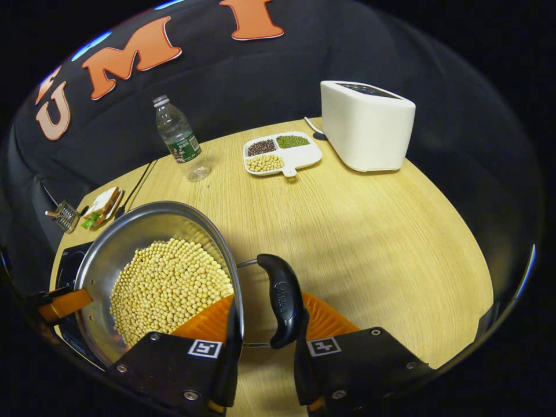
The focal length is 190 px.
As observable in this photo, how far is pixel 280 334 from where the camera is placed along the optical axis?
94 mm

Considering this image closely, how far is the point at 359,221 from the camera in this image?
9.37 inches

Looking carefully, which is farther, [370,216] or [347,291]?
[370,216]

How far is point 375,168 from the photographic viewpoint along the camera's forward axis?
0.281 metres

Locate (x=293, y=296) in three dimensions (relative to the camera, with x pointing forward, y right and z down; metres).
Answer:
(0.113, 0.012, 0.067)

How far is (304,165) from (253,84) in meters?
0.375

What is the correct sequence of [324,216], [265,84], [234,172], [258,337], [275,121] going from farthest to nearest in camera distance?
[275,121] > [265,84] > [234,172] > [324,216] > [258,337]

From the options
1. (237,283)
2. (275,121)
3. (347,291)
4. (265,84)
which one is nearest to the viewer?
(237,283)

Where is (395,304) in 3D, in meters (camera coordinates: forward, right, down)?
(0.151, 0.136, 0.121)

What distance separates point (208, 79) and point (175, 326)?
2.120 feet

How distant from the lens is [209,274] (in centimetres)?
19.7

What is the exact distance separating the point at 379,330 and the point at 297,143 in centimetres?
38.4

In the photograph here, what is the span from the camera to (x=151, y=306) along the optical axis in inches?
6.67

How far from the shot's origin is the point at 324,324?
89mm

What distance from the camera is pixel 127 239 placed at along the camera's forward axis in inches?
8.21

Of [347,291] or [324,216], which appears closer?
[347,291]

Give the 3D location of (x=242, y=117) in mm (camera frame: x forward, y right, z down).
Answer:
(524, -106, -335)

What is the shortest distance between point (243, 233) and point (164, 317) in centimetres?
17.5

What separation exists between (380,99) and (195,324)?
1.084 feet

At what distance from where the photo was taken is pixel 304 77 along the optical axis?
440mm

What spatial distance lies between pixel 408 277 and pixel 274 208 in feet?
0.720

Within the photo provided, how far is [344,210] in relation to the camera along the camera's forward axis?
0.255 meters

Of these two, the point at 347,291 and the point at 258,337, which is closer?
the point at 258,337
